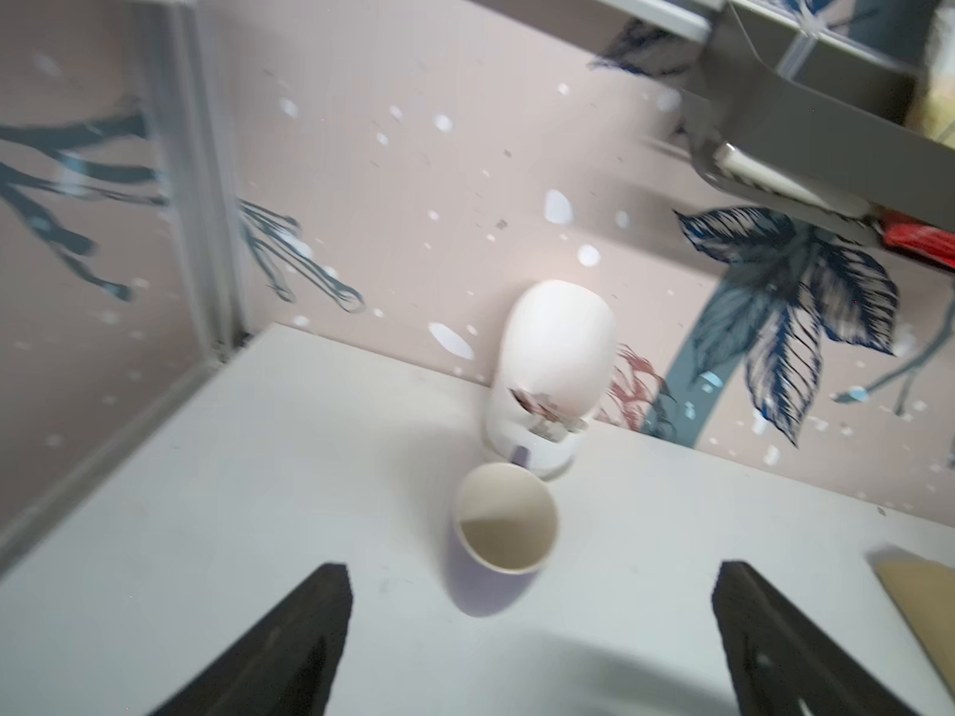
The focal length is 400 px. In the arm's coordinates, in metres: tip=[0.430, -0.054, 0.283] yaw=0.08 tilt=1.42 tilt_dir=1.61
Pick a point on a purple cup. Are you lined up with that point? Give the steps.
Purple cup: pixel (506, 528)
Going straight down, the gripper lands: below the picture
Error right in the picture ~ 0.040 m
Error up in the picture ~ 0.148 m
Picture right, in the arm's axes = (cos(yaw), sin(yaw)) = (cos(0.08), sin(0.08)) = (0.997, 0.080)
Picture up, in the arm's axes = (-sin(yaw), cos(yaw)) = (-0.080, 0.997)
Move = error right * picture right + error up * picture up = 0.040 * (0.997, 0.080) + 0.148 * (-0.080, 0.997) = (0.028, 0.151) m
Goal = tip + move = (0.430, -0.054) + (0.028, 0.151) = (0.458, 0.097) m
Distance to move = sqrt(0.028**2 + 0.151**2) = 0.154 m
Lined up (within 0.02 m)? 0.154 >= 0.02, so no
